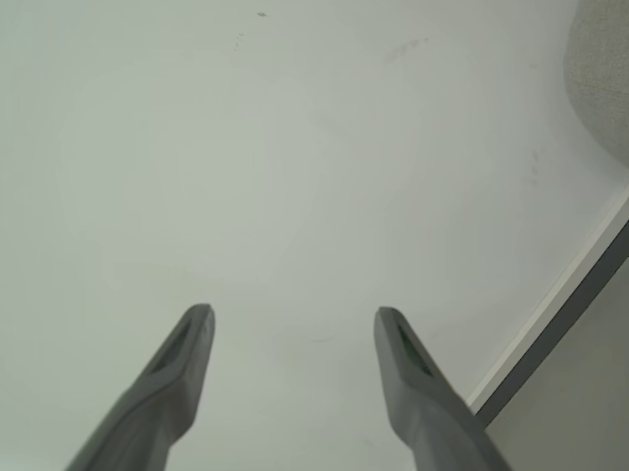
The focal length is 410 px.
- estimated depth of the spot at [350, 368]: 70 cm.
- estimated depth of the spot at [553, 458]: 60 cm.
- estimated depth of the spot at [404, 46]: 51 cm.
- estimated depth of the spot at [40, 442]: 77 cm.
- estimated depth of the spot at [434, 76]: 52 cm.
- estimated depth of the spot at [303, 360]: 69 cm.
